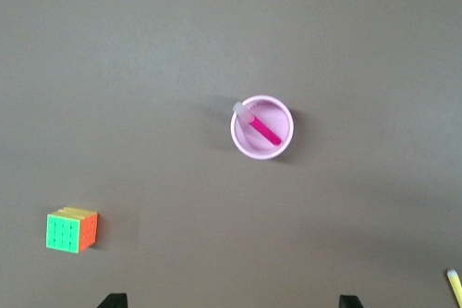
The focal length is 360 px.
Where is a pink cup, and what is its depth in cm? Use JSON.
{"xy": [254, 150], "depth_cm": 56.7}
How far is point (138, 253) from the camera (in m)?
0.661
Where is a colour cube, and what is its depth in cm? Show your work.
Pixel: (71, 232)
Edge pixels: (70, 251), (73, 207)
Span in the image = √((73 − 70)² + (251 − 207)²) = 44 px
Physical span ≈ 8.1 cm
Distance = focal length × physical span ÷ span in the image = 360 × 8.1 ÷ 44 = 66.3 cm
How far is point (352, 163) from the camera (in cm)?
59.7
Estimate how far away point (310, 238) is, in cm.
62.5
